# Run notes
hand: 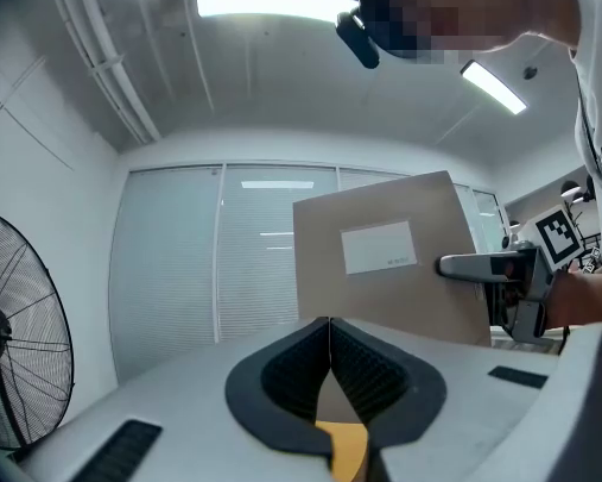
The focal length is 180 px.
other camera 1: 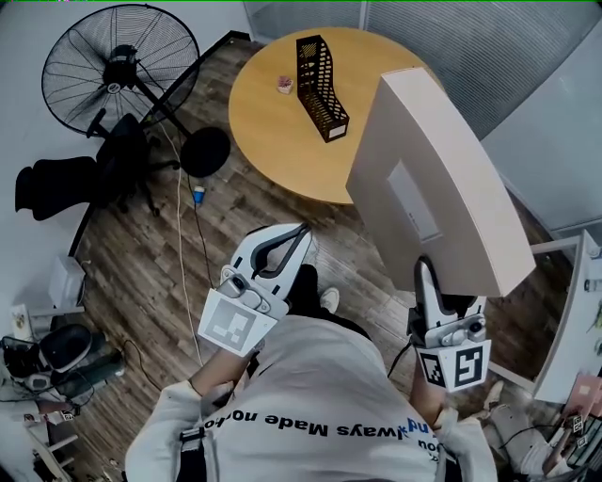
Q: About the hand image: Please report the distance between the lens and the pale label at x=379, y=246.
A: 21 cm
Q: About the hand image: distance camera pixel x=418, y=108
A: 195 cm
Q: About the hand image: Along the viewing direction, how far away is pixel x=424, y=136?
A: 208 cm
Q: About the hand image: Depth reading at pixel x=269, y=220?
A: 158 cm
